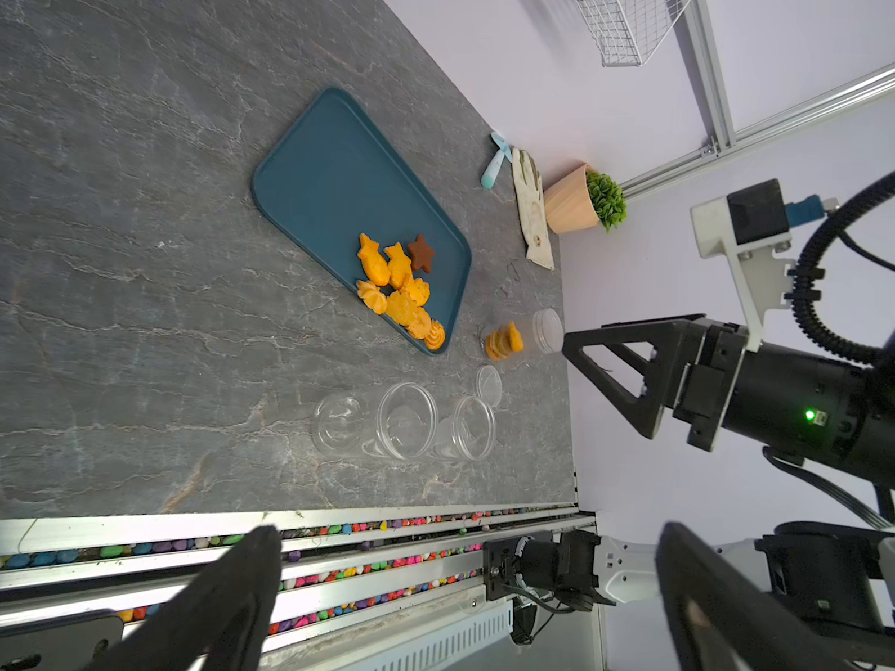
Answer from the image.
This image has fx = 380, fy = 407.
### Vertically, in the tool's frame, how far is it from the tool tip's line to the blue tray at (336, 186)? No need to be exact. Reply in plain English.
Moving 30mm up aligns it.

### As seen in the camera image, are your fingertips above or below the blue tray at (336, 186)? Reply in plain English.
The fingertips appear below the blue tray at (336, 186) in the camera image.

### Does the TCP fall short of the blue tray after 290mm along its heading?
yes

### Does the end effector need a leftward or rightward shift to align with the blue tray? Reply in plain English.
I'm going with left.

